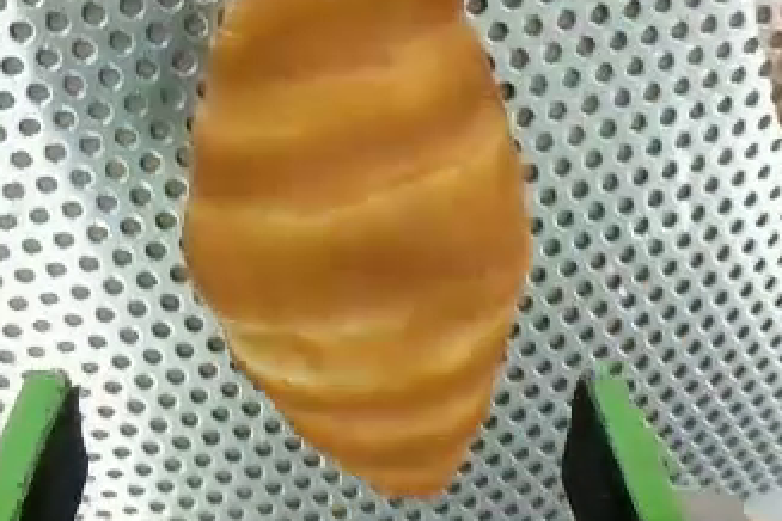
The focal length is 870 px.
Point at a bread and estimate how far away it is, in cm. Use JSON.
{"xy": [357, 228], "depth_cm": 15.1}
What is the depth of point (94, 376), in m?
0.207
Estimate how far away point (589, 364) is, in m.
0.223
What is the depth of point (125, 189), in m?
0.192
